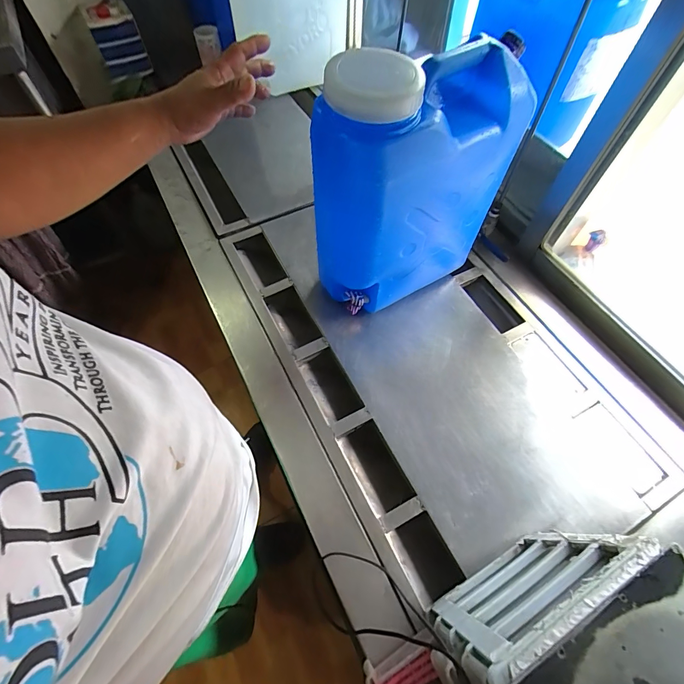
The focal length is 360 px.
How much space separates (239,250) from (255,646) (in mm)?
1015

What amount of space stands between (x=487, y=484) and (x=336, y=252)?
0.466 meters

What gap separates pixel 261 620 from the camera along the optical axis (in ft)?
3.211

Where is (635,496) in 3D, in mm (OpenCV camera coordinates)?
(480, 253, 595)

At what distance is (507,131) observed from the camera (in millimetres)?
515

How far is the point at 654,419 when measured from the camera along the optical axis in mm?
646

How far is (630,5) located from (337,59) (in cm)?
54.2

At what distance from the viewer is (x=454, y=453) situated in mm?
627

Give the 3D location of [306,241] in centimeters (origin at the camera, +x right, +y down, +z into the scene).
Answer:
(-8.0, -22.5, 81.2)

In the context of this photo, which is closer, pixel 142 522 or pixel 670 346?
pixel 142 522

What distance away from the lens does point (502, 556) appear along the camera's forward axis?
541mm

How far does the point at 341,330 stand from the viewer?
745 mm

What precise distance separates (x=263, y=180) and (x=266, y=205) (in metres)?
0.079

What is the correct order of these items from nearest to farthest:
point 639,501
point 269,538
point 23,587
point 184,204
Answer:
point 23,587 < point 639,501 < point 184,204 < point 269,538

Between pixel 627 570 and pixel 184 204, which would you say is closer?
pixel 627 570

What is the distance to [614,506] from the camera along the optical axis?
58.8 centimetres

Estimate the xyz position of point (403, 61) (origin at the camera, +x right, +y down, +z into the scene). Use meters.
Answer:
(0.070, -0.317, 0.412)

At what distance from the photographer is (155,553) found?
0.812 ft

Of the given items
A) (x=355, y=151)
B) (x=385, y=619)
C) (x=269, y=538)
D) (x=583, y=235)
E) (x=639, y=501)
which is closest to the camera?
(x=355, y=151)

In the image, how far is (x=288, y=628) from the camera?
966mm

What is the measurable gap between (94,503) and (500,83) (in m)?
0.627

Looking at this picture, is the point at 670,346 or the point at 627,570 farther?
the point at 670,346

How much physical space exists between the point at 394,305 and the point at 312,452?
343 mm
